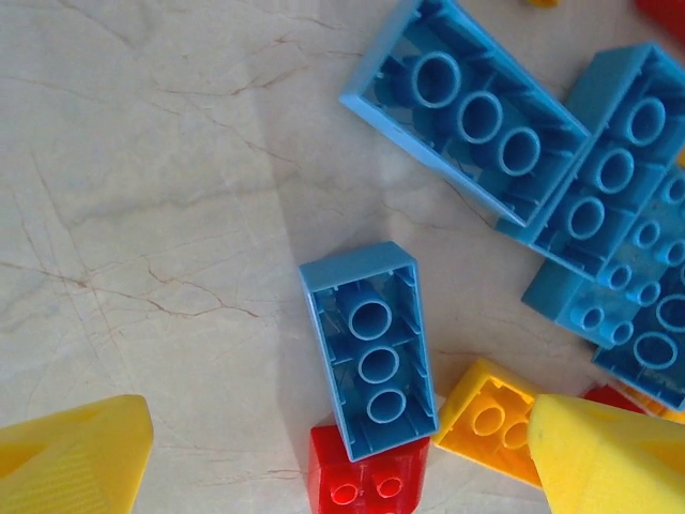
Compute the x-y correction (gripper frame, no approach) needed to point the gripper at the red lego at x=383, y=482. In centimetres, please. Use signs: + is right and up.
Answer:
1.5, -5.7
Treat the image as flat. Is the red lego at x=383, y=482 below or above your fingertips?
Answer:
below
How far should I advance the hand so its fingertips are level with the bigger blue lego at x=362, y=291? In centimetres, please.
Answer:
3.6
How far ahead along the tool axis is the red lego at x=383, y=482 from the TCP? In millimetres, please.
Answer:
25
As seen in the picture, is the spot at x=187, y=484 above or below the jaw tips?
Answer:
below
